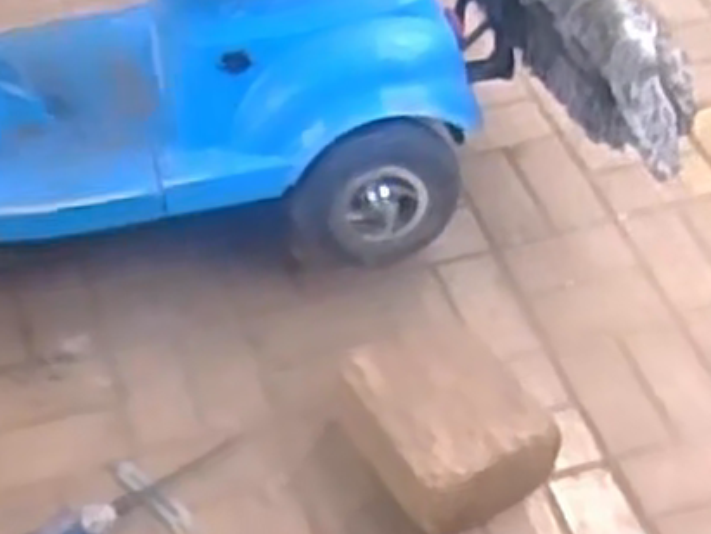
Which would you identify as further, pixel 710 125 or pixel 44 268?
pixel 710 125

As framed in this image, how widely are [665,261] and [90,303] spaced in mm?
791

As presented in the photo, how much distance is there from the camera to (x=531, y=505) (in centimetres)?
158.8

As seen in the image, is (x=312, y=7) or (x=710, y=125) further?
(x=710, y=125)

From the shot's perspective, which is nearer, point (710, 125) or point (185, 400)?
point (185, 400)

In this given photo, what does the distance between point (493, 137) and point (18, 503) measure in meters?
0.876

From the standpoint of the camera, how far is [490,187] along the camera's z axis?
1938mm

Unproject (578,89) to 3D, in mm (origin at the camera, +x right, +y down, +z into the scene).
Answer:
(286, -228, 1705)

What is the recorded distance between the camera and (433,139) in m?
1.687

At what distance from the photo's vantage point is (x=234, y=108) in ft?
5.455

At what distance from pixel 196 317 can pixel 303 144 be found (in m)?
0.285

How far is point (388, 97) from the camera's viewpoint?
1.691m

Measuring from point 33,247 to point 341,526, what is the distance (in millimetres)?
588

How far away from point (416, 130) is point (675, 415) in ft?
1.612

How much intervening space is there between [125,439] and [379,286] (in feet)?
1.418

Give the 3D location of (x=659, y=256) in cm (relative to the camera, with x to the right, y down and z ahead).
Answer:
(42.1, -1.4, 183.3)

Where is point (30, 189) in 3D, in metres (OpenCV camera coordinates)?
(-0.418, -0.100, 1.677)

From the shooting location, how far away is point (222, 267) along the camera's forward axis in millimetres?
1860

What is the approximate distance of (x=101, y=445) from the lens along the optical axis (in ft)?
5.318

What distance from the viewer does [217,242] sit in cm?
188.8

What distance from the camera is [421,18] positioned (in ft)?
5.446
